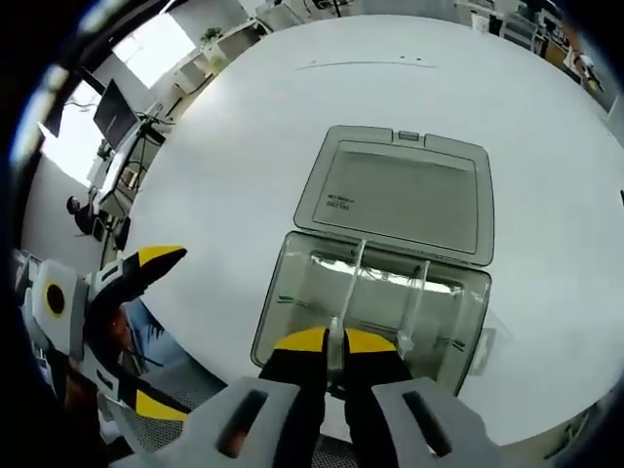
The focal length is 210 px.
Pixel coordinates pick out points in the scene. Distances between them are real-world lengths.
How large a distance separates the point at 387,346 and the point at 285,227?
167 mm

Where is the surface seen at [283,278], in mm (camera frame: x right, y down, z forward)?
(-37, 33, 163)

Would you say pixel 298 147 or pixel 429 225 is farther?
pixel 298 147

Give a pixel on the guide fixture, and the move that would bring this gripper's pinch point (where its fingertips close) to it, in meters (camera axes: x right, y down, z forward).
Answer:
(278, 312), offset (-0.055, 0.009, 0.039)

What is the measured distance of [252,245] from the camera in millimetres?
225

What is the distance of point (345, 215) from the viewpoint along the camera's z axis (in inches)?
6.66

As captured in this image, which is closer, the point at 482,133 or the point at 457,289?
the point at 457,289

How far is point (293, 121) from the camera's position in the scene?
0.275m

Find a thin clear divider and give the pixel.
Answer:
(354,281)

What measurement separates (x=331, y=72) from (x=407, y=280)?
0.387 metres

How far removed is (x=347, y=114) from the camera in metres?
0.250

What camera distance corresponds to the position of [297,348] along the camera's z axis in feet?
0.258

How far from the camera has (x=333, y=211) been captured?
0.172 metres

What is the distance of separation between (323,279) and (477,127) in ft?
0.912

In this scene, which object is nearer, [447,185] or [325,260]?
[447,185]

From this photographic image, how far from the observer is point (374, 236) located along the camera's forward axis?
0.513 ft

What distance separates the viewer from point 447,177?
0.521 ft

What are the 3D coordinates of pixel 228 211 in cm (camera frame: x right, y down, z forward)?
(-13.5, -3.6, 25.3)

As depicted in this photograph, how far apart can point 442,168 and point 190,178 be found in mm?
398
